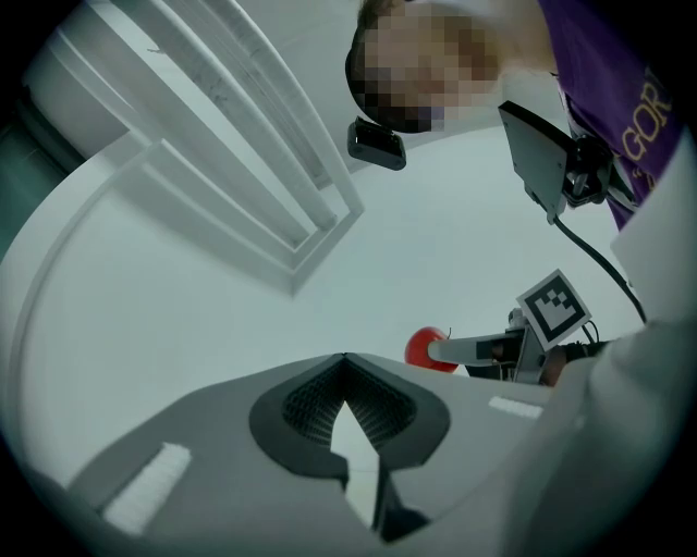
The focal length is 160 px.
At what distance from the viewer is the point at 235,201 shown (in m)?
0.67

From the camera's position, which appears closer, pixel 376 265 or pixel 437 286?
pixel 437 286

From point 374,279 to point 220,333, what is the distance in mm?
638

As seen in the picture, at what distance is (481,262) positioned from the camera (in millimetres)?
538

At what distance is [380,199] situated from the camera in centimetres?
92.2

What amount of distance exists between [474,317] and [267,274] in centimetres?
90.1

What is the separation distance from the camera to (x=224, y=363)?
1.398 feet

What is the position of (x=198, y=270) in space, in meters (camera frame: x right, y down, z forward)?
(-0.505, -0.027, 0.443)

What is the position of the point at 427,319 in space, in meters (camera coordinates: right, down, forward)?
(0.296, 0.154, 0.571)

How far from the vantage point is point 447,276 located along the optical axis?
594mm

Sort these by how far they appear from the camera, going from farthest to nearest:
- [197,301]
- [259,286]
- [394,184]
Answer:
[394,184]
[259,286]
[197,301]

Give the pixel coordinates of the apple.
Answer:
(424, 349)

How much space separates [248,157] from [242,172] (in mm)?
77

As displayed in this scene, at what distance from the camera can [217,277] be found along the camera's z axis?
506 mm

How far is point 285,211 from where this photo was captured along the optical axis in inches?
33.74

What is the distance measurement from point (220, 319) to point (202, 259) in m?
0.22

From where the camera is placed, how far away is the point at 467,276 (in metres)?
0.55

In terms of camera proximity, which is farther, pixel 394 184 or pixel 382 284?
pixel 394 184
